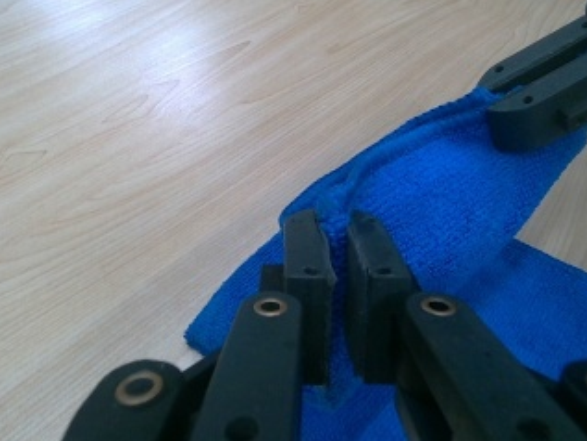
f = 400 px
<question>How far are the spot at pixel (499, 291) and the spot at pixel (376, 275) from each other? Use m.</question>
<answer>0.145 m.</answer>
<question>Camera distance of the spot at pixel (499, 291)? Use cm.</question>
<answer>19.1 cm.</answer>
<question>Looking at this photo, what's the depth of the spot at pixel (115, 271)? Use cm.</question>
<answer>19.4 cm.</answer>
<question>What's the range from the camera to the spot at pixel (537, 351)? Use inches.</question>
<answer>6.9 in.</answer>
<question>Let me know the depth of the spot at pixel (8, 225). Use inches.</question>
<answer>8.0 in.</answer>
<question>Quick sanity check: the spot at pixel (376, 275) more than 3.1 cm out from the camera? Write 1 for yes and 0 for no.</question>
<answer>1</answer>
